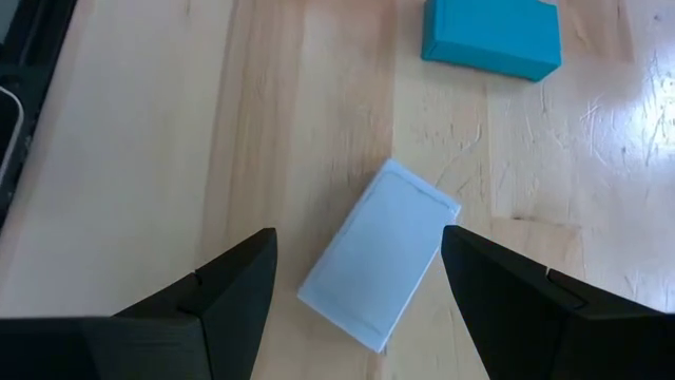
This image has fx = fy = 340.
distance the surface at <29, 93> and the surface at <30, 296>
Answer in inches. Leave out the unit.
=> 3.0
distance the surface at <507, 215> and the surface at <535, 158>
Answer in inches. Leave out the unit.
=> 1.3
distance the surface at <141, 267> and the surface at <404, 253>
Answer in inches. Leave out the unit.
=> 3.8
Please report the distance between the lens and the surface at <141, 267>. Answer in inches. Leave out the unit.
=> 5.0
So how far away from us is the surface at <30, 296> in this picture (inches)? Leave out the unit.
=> 4.7
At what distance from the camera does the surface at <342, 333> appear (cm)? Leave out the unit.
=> 13.0
